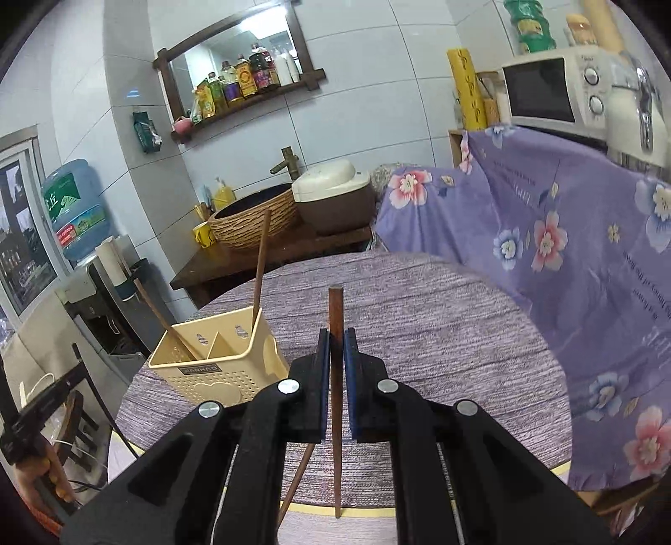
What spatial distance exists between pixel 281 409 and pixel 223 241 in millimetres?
907

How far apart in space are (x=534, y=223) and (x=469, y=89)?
600 millimetres

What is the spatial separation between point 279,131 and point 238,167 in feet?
0.863

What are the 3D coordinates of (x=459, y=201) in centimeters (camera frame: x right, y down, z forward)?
(37.1, -20.9, 69.4)

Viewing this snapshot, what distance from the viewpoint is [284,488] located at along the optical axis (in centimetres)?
21.1

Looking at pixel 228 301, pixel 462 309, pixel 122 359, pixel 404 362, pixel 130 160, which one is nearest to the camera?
pixel 404 362

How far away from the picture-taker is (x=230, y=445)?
2.32 inches

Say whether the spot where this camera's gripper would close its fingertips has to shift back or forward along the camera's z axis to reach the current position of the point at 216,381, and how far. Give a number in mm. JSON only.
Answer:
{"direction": "forward", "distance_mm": 96}

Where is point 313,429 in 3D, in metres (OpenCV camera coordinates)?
(-0.007, 0.046, 0.064)

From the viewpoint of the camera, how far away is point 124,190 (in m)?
0.733

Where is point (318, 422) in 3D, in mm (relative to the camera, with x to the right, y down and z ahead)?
(-5, 45, 67)

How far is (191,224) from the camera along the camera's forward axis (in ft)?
3.591

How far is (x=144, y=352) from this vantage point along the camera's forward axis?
816mm

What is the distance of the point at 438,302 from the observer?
1.311 ft

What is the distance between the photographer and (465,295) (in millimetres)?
392

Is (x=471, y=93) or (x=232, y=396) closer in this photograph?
(x=232, y=396)

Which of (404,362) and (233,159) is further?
(233,159)

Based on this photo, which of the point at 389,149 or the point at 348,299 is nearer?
the point at 348,299

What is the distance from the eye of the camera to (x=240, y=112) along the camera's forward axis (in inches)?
38.02

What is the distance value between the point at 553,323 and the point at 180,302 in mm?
1365

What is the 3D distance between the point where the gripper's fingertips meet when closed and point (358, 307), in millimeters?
327

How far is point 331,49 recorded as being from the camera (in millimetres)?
822

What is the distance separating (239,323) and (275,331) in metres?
0.196

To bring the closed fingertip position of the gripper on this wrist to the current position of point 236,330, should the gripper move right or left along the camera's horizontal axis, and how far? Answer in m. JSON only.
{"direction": "left", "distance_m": 0.115}

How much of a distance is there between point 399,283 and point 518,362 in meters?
0.267

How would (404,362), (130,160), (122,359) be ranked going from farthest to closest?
(122,359)
(130,160)
(404,362)

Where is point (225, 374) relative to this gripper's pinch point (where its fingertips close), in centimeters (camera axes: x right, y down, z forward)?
(-10.7, 6.3, 8.9)
